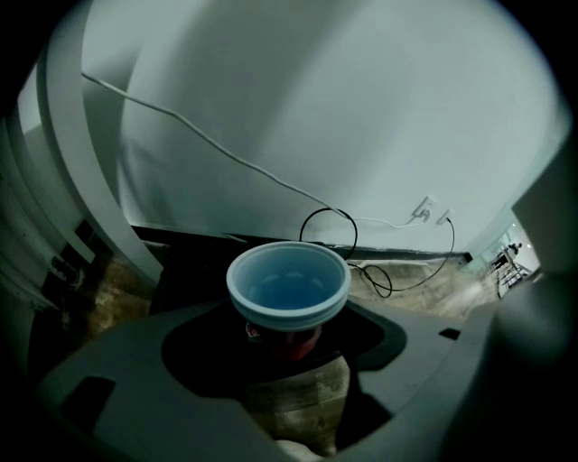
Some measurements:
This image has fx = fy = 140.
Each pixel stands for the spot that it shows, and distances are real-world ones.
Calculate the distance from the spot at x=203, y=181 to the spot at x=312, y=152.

Around 10.3 inches

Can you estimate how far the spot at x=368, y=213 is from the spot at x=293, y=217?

Around 9.8 inches

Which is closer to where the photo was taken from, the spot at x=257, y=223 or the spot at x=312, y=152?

The spot at x=312, y=152

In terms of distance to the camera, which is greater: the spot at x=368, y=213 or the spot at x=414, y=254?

The spot at x=414, y=254

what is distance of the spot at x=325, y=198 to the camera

Around 14.0 inches

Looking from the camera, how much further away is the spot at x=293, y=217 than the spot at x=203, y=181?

Around 4.5 inches

